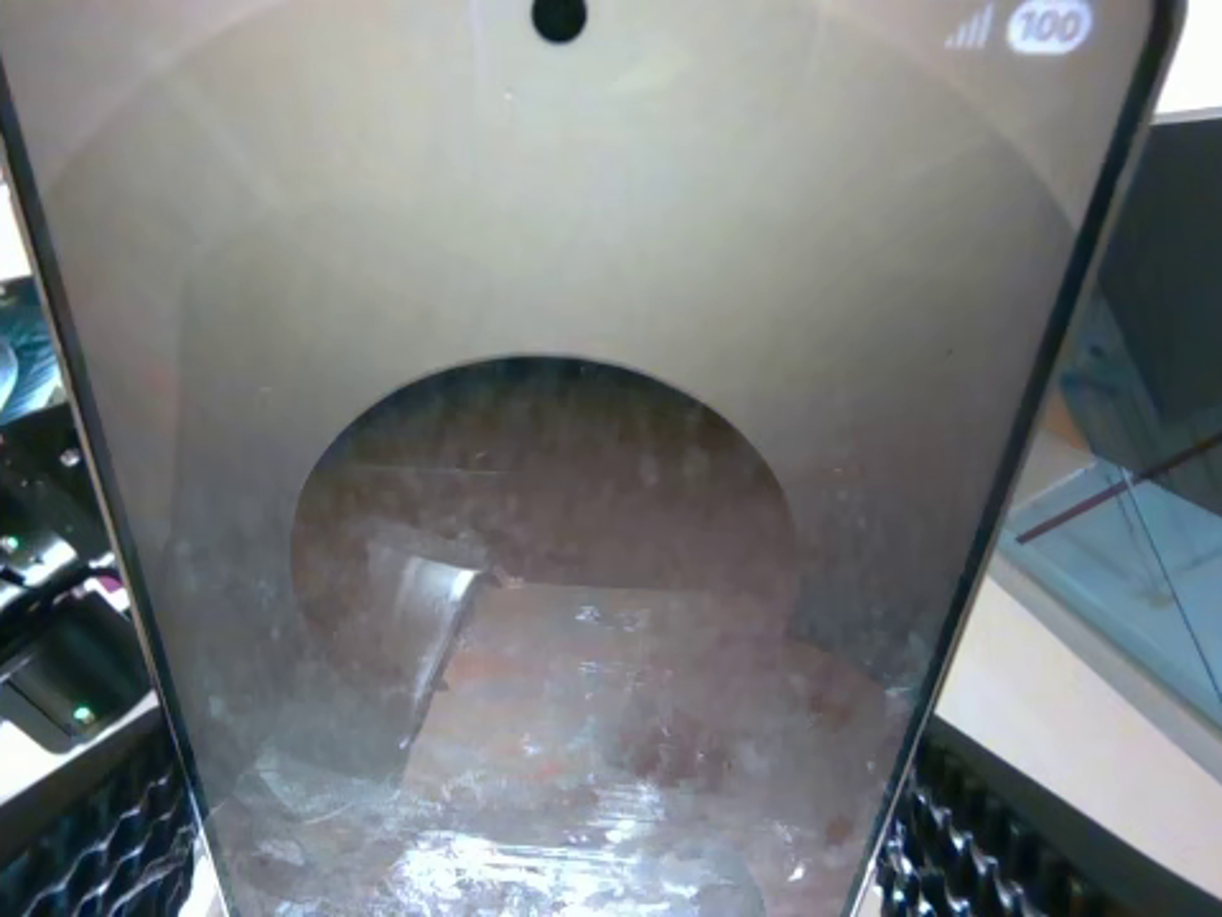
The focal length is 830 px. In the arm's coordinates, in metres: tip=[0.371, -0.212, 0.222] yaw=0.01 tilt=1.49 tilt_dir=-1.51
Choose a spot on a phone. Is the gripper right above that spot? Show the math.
Phone: pixel (563, 291)
Spot straight below the gripper: (534, 752)
Error right in the image ≈ 0.032 m
Error up in the image ≈ 0.006 m
Image right, in the arm's axes = (cos(yaw), sin(yaw)) = (cos(0.01), sin(0.01)) = (1.000, 0.010)
Image up, in the arm's axes = (-sin(yaw), cos(yaw)) = (-0.010, 1.000)
Move = error right × image right + error up × image up = 0.032 × (1.000, 0.010) + 0.006 × (-0.010, 1.000) = (0.032, 0.006) m
Target = tip + move = (0.371, -0.212) + (0.032, 0.006) = (0.403, -0.206) m
Distance to move = √(0.032² + 0.006²) = 0.033 m
Lined up (within 0.02 m)? 0.033 ≥ 0.02, so no
